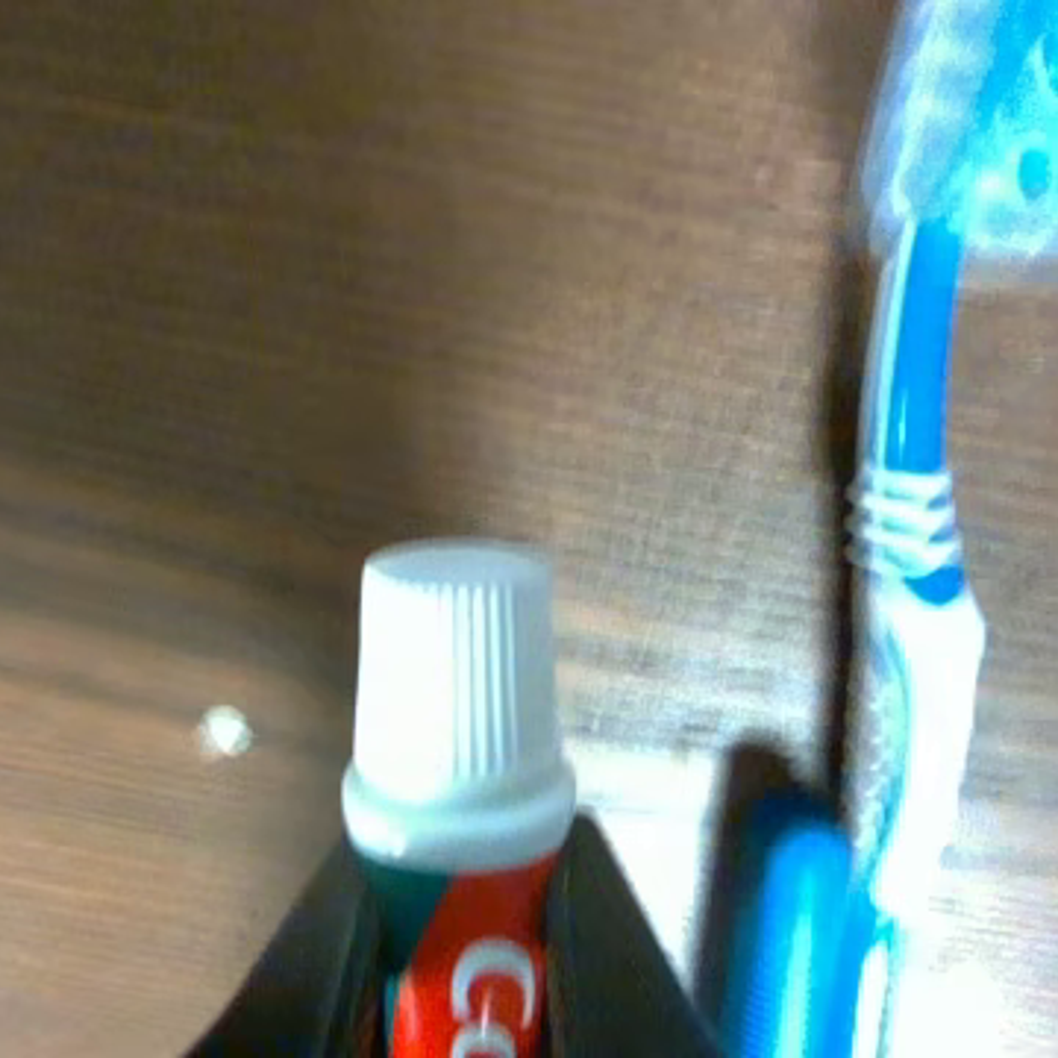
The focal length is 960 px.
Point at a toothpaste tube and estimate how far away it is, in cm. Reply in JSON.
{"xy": [456, 780], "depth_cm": 7.9}
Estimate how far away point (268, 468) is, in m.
0.108
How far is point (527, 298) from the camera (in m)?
0.102
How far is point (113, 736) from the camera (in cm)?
11.8
